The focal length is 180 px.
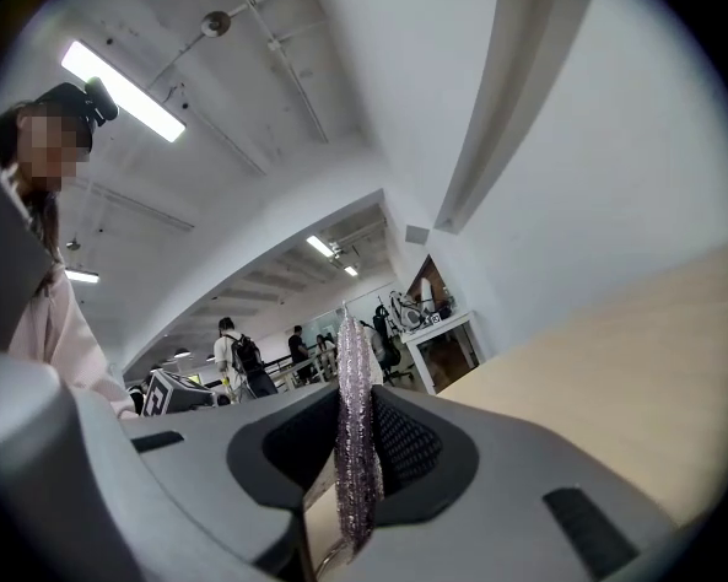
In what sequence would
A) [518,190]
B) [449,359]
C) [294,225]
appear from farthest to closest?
[449,359] → [294,225] → [518,190]

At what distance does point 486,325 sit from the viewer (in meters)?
1.30

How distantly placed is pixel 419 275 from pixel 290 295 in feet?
12.77

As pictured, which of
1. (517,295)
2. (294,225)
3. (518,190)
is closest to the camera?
(518,190)

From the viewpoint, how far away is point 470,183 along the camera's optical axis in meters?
0.93

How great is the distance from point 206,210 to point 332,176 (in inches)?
79.52

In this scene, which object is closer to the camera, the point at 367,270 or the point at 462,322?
the point at 462,322

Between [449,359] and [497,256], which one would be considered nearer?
[497,256]

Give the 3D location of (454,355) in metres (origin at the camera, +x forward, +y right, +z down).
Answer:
(2.602, 1.388, 0.983)

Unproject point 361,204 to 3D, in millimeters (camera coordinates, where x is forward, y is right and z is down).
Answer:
(1862, -23, -921)

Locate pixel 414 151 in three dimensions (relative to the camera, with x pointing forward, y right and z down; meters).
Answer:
(1.049, 0.343, -0.932)

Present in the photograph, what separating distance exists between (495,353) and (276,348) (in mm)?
5374

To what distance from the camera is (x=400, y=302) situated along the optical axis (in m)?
1.71

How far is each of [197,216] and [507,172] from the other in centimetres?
357.5

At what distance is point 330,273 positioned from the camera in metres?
5.33

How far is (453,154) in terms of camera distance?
2.355 ft

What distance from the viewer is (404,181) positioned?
1531 millimetres

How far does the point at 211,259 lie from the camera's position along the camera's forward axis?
6.554 ft

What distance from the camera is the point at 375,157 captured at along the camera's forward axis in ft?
5.80

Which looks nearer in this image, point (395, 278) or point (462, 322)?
point (462, 322)

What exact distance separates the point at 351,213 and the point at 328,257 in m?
2.52

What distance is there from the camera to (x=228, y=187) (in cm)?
203.7

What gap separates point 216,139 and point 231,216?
0.97 metres
